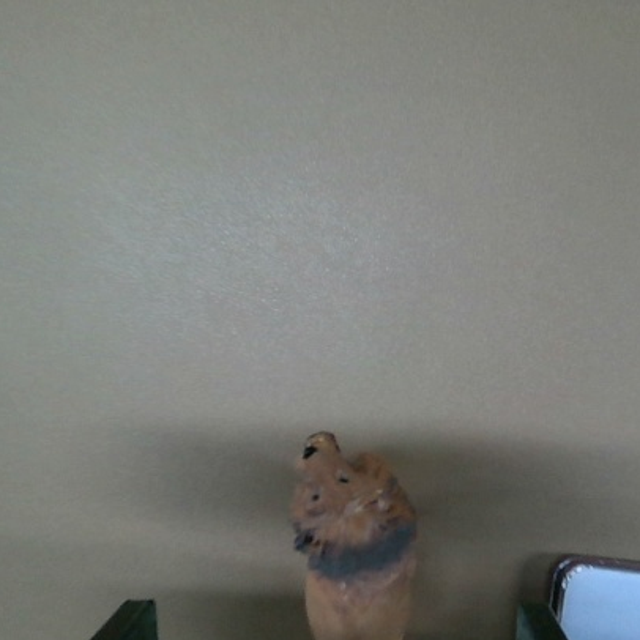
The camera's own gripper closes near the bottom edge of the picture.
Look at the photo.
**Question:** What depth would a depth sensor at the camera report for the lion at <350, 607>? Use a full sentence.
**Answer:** Judging by eye, the lion at <350, 607> is 0.170 m from the camera.

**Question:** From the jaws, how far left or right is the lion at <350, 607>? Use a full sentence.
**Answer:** The sideways correction needed to align the end effector with the lion at <350, 607> is 0.003 m to the right.

